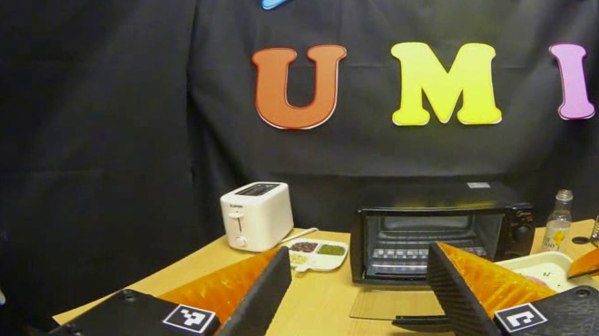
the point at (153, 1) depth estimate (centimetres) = 73.7
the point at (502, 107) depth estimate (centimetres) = 68.3
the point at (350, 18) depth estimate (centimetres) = 80.9
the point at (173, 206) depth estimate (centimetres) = 93.7
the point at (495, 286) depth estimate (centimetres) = 8.6
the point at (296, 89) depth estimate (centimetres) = 88.4
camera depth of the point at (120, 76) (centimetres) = 71.9
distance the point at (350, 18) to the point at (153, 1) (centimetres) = 68.9
